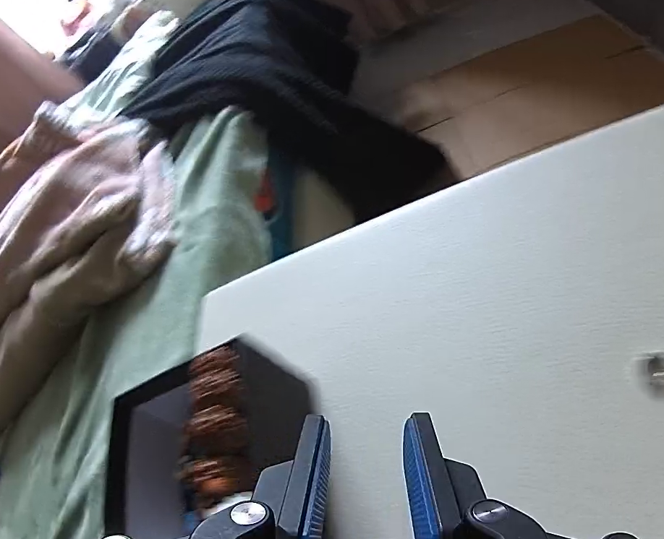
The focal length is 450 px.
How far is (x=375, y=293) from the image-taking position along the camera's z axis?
0.790 feet

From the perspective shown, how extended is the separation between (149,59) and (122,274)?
0.822 metres

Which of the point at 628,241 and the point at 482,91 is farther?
the point at 482,91

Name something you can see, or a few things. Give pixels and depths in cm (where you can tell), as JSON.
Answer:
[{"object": "small silver ring", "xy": [658, 372]}, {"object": "table", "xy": [573, 224], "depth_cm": 19.6}, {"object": "box", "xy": [277, 390], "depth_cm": 19.8}]

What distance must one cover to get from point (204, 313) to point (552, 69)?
999mm

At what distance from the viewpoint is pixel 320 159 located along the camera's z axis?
2.273 ft

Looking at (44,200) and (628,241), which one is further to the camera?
(44,200)

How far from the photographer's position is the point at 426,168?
85.2 cm

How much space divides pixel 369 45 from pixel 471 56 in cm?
46.4

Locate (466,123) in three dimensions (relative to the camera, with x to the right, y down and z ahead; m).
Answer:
(0.302, -0.344, 0.961)

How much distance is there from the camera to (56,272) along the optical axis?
0.405m

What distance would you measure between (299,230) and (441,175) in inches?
15.90

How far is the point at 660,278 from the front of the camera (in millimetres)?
156

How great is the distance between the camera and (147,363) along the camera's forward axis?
13.24 inches

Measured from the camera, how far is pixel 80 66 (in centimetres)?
145.2

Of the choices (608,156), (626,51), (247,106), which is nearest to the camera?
(608,156)

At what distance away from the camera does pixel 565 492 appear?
0.136 m

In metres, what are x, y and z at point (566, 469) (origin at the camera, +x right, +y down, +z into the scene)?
(0.089, 0.075, 0.141)
